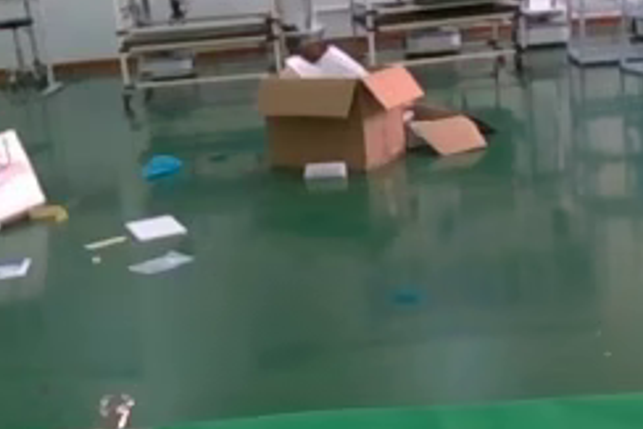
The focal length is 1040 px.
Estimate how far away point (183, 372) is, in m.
2.887
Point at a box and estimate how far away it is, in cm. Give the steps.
Pixel: (322, 119)
Opposite edges: (268, 126), (405, 117)
Size in the image = sqrt((405 - 268)^2 + (126 - 117)^2) = 137 px
Real size: about 63.3 cm
Depth = focal length * real size / size in the image = 1040 * 63.3 / 137 = 480.5 cm
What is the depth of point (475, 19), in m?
6.756
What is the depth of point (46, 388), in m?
2.846
